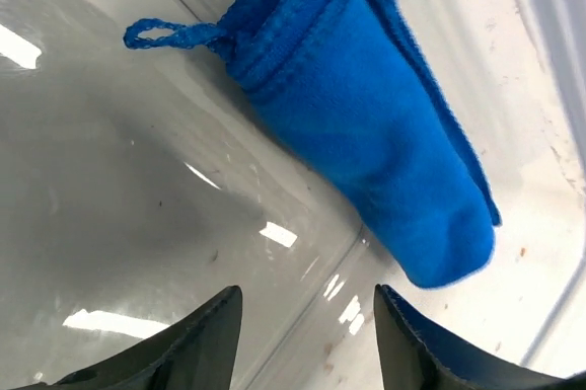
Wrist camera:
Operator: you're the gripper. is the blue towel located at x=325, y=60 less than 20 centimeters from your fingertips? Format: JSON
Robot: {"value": true}
